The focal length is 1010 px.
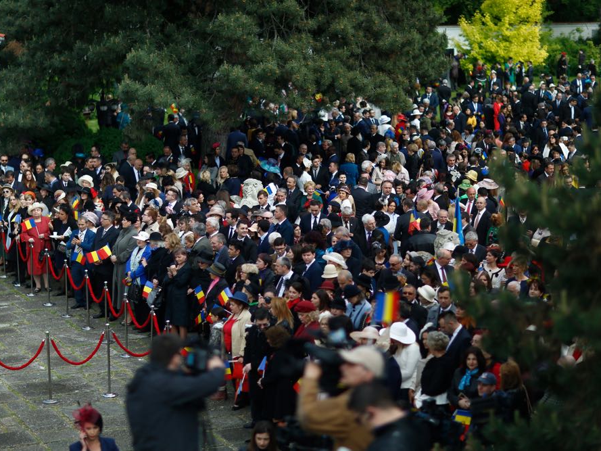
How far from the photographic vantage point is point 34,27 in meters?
21.9

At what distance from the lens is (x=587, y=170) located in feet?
22.6

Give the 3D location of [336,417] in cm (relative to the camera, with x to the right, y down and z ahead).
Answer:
(21, 114, 599)

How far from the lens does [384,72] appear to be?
21799 mm

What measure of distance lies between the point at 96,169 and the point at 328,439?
1450 cm

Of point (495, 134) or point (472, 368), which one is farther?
point (495, 134)

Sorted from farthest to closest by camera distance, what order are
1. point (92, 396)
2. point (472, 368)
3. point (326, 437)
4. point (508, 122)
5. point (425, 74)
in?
point (508, 122) > point (425, 74) > point (92, 396) > point (472, 368) > point (326, 437)

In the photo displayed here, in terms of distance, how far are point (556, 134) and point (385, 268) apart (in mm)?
10941

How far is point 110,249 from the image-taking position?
50.2 feet

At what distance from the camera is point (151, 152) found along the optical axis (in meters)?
23.0

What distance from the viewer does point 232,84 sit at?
19379mm

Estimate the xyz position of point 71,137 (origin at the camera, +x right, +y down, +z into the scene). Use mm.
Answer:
(-5453, -2097, 23967)

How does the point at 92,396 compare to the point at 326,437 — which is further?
the point at 92,396

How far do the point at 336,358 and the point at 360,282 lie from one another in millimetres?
5780

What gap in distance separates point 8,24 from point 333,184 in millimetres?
8924

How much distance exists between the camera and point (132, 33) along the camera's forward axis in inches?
800

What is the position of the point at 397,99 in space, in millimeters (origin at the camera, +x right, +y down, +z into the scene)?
(2063, -2665, 21348)

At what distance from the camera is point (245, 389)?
11.6 metres

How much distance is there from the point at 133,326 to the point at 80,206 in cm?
284

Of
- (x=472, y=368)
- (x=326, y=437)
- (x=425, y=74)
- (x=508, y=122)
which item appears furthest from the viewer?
(x=508, y=122)

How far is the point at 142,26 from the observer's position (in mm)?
20706

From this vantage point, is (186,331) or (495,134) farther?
(495,134)

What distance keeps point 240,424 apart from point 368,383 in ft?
19.7
